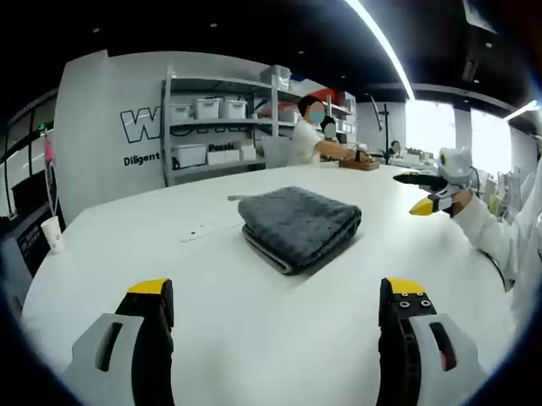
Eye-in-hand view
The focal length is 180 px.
**Depth estimate for the spot at (x=346, y=257), please.
A: 1.25 meters
B: 0.57 meters
C: 0.12 meters
D: 0.26 meters**
D

**Depth estimate for the spot at (x=194, y=128), please.
A: 4.64 meters
B: 9.43 meters
C: 2.28 meters**
C

**Depth estimate for the spot at (x=341, y=154), please.
A: 1.32 meters
B: 3.42 meters
C: 2.13 meters**
A

**Depth estimate for the spot at (x=279, y=277), please.
A: 0.44 meters
B: 0.23 meters**
B

**Depth estimate for the spot at (x=283, y=140), please.
A: 3.68 meters
B: 1.70 meters**
B

